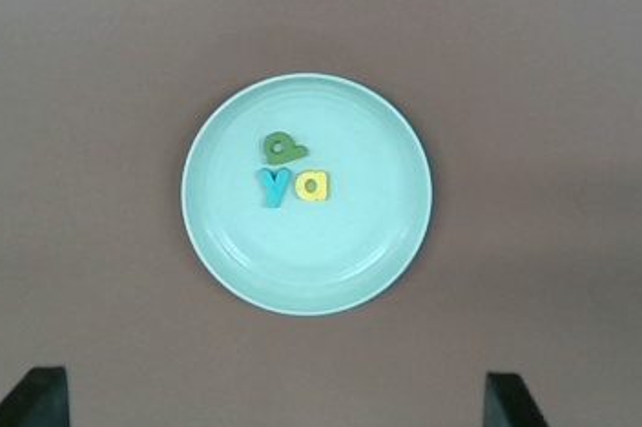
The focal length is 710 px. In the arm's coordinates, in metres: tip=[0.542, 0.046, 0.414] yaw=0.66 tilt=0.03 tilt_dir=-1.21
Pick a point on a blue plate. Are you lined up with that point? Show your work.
Blue plate: pixel (307, 174)
Where the gripper would land: (315, 131)
Offset right in the image ≈ -0.007 m
Offset up in the image ≈ -0.035 m
Image right, in the arm's axes = (cos(yaw), sin(yaw)) = (cos(0.66), sin(0.66)) = (0.790, 0.613)
Image up, in the arm's axes = (-sin(yaw), cos(yaw)) = (-0.613, 0.790)
Move = offset right × image right + offset up × image up = -0.007 × (0.790, 0.613) + (-0.035) × (-0.613, 0.790) = (0.016, -0.032) m
Target = tip + move = (0.542, 0.046) + (0.016, -0.032) = (0.558, 0.014) m
Distance to move = √(0.016² + (-0.032)²) = 0.036 m
Lined up (within 0.02 m)? 0.036 ≥ 0.02, so no
